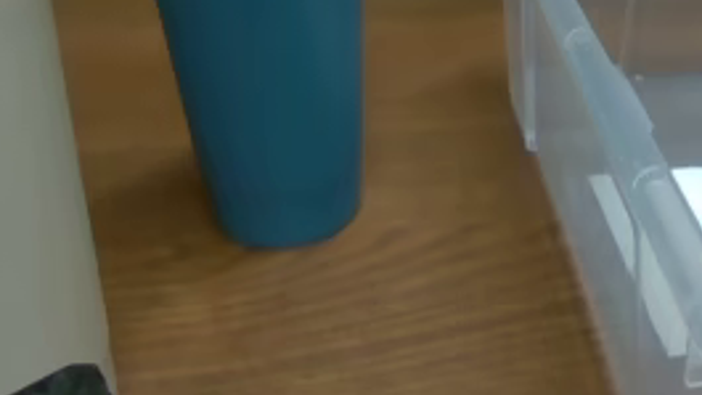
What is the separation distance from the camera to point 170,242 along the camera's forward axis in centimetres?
41.3

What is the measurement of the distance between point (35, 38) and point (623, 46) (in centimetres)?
34.9

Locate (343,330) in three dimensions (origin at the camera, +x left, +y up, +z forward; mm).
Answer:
(1, -51, 355)

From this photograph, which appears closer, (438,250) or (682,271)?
(682,271)

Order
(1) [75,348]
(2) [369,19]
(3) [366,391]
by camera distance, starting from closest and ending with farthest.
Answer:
(1) [75,348], (3) [366,391], (2) [369,19]

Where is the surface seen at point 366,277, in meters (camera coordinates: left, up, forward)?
(-0.009, -0.033, 0.379)

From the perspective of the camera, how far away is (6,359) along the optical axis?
0.898 ft

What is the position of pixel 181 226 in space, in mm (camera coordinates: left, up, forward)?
(74, -12, 421)

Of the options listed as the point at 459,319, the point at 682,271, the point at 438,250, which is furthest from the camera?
the point at 438,250

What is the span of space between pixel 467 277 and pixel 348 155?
0.075 metres

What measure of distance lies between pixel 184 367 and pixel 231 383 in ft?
0.069

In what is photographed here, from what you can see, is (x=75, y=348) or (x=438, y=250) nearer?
(x=75, y=348)

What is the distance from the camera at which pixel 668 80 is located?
489 mm

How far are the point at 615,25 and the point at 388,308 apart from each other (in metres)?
0.233

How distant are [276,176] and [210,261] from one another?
0.051m

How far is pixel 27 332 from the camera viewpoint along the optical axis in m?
0.274

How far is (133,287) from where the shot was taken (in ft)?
1.277

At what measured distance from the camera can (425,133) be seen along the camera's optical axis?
46.9 cm

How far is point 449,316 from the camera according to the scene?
0.353 meters

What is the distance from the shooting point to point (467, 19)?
1.927 ft

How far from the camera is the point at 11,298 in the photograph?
264 mm

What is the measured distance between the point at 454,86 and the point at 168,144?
0.530 ft

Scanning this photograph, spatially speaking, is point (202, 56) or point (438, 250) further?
point (438, 250)
